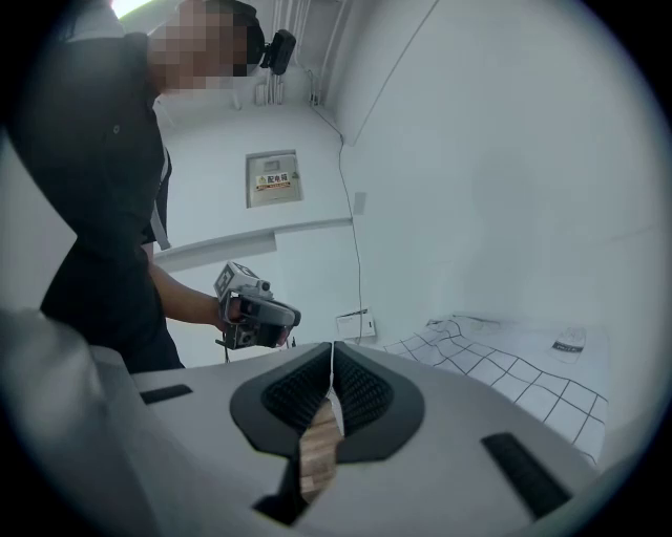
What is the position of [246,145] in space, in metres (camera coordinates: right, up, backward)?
(-0.838, 1.128, -1.144)

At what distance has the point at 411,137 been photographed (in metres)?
0.66

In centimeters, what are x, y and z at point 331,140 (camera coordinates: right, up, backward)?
(-5.1, 125.6, -133.0)

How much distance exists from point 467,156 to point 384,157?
1.863 feet

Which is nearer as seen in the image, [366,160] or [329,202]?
[366,160]

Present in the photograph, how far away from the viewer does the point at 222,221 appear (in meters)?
1.06

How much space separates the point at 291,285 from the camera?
1.21m

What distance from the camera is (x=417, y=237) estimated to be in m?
0.80

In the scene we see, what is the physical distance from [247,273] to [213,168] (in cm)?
149.2

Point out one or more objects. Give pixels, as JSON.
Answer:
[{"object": "cloth", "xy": [503, 368]}]

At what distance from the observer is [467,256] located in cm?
54.3

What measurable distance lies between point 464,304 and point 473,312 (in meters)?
0.05

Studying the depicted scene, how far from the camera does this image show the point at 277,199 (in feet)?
4.01

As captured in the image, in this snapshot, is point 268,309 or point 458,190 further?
point 458,190

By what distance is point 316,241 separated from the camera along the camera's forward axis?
1.27 metres

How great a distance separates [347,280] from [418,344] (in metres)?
0.88

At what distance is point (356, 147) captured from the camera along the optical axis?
1.15 metres

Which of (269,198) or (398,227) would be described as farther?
(269,198)
